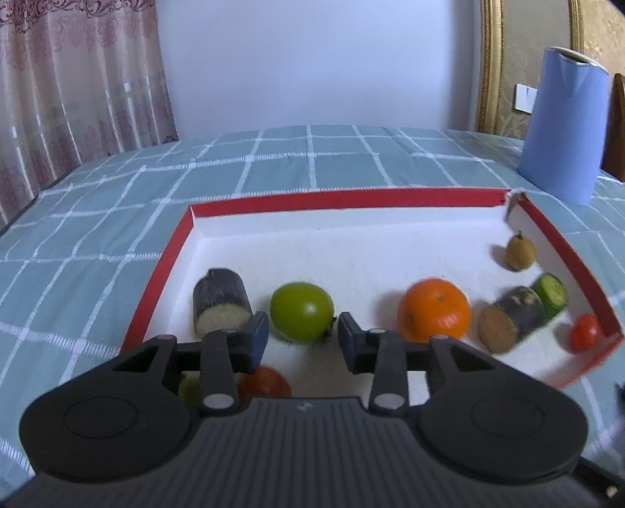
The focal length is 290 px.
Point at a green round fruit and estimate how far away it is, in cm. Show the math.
Pixel: (302, 313)
Edges: (301, 281), (301, 343)
Span in the image = 343 - 281 = 62 px
Real span: about 3.3 cm
Distance = focal length * real span / span in the image = 290 * 3.3 / 62 = 15.4 cm
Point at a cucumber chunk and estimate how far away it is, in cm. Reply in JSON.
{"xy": [551, 293], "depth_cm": 13.9}
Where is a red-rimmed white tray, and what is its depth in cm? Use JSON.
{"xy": [352, 199], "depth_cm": 24.0}
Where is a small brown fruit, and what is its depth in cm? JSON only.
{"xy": [520, 252], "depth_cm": 18.5}
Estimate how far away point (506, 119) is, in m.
0.703
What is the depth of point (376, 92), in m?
0.874
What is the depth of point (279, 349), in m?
0.161
